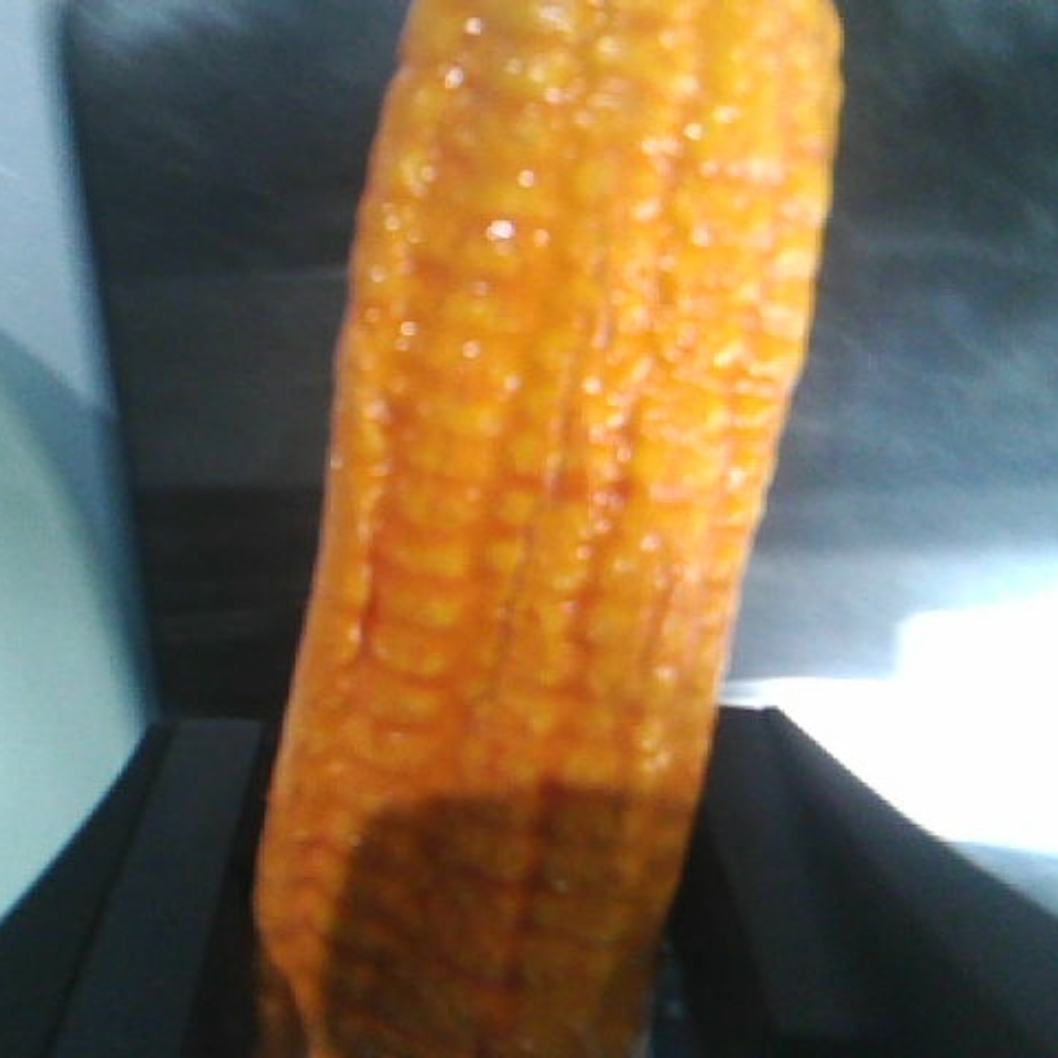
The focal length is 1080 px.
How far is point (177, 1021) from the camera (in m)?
0.073
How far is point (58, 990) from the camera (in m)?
0.076
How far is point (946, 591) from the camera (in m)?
0.152
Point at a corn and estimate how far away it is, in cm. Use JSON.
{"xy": [594, 208], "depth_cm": 8.4}
